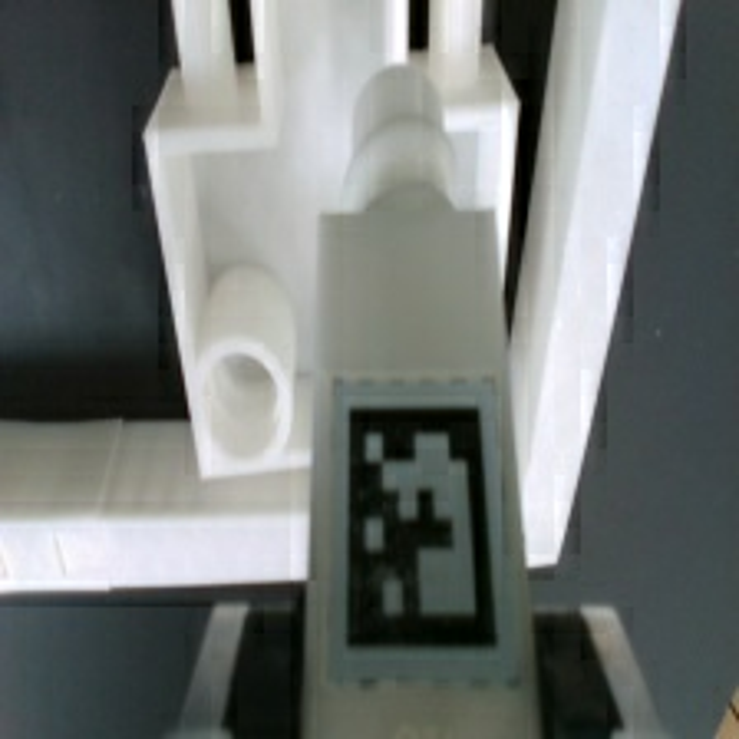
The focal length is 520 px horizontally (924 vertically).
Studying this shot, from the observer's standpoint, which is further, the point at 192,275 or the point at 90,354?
the point at 90,354

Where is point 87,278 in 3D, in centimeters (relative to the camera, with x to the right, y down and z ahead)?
(-10.1, -1.7, 18.5)

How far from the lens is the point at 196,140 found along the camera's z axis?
0.481 feet

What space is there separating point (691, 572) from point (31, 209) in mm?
301

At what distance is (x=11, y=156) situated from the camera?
168 mm

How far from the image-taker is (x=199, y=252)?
177 mm

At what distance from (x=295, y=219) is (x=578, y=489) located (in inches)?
5.78

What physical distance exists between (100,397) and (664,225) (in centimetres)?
21.6

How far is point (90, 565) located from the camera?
18.9cm

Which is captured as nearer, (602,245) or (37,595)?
(602,245)

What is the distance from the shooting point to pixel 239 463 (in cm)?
18.4

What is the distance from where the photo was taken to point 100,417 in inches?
8.04

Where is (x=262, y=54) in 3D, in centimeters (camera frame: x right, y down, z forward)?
(-3.1, -4.8, 14.3)

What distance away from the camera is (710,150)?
185 millimetres

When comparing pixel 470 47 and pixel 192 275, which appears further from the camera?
pixel 192 275

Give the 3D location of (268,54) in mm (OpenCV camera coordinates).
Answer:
(-29, -48, 144)

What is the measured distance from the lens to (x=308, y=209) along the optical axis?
177 mm

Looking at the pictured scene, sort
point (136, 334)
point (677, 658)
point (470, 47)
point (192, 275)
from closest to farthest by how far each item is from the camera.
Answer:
point (470, 47) → point (192, 275) → point (136, 334) → point (677, 658)

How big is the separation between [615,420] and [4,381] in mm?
244

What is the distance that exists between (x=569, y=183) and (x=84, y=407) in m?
0.181

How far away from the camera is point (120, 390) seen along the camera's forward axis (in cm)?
20.1

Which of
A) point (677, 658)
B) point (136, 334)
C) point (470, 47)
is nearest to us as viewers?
point (470, 47)

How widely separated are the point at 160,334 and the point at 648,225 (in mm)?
182
